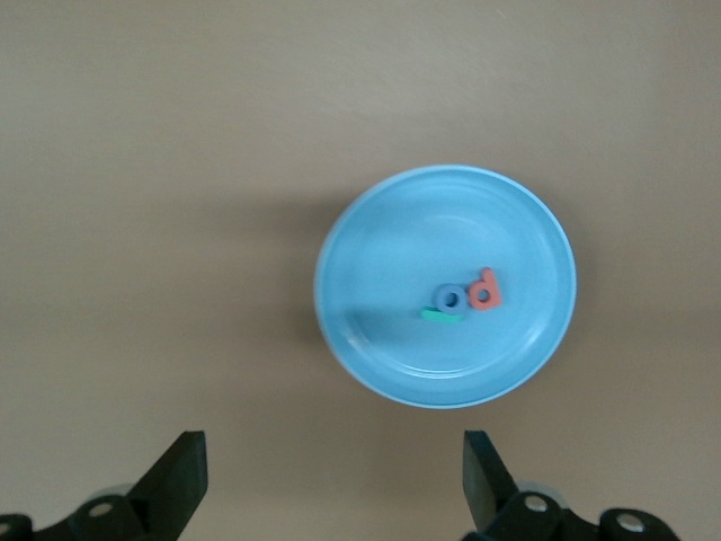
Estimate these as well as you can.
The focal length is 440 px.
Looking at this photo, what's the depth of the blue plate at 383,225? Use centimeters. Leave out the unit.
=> 34.2
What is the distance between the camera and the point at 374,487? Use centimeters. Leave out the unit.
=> 42.1
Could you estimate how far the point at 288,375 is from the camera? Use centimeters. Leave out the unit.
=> 39.3
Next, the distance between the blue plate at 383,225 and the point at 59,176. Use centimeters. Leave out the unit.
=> 26.9
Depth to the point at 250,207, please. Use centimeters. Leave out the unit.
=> 35.2
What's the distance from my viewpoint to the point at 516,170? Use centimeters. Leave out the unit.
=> 33.3
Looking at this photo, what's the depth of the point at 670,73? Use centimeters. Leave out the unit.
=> 30.9
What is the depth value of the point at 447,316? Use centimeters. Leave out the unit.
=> 35.5
